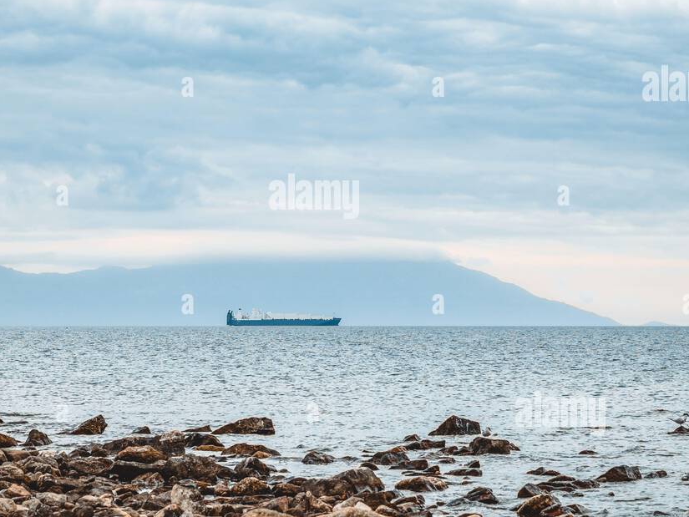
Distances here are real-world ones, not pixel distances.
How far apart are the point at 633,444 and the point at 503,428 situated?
738cm

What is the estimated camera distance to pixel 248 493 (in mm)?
26750

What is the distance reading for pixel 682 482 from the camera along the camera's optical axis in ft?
102

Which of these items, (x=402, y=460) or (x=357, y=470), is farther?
(x=402, y=460)

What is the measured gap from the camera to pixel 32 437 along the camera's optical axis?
38.3 meters

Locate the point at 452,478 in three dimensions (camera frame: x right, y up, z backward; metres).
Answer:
(3.18, -6.51, -31.01)

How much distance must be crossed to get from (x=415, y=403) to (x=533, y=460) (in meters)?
26.1

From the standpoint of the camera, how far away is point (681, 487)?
3002 cm

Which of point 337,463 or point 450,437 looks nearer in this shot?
point 337,463

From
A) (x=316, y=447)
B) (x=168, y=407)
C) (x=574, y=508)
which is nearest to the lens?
(x=574, y=508)

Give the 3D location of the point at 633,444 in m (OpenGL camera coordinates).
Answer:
(11.24, -7.25, -41.05)

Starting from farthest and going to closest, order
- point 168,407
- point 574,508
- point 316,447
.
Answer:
point 168,407 → point 316,447 → point 574,508

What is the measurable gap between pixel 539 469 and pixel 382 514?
1040 centimetres

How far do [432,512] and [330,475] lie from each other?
5.18m

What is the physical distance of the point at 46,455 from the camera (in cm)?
3159

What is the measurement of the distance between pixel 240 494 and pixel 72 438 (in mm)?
17142

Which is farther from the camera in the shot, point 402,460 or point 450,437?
point 450,437

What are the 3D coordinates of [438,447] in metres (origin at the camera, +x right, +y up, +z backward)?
(3.45, -6.97, -38.75)

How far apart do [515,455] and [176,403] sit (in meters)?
30.4

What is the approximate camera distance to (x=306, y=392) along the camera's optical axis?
7117 cm

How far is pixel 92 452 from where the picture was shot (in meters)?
34.8

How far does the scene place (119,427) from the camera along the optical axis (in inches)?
1875

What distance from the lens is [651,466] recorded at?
34.4 m
